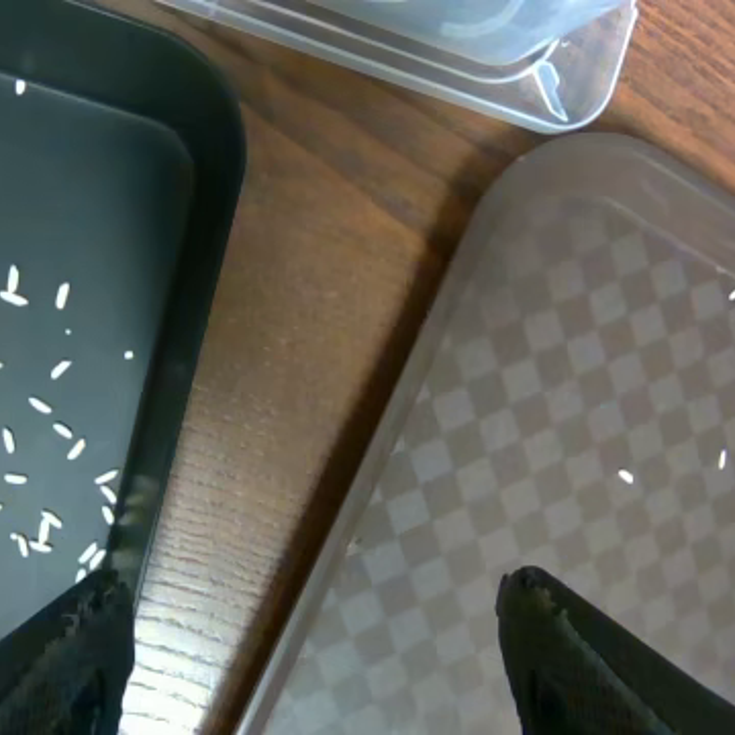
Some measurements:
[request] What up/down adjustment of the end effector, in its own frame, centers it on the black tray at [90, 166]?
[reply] up: 4.2 centimetres
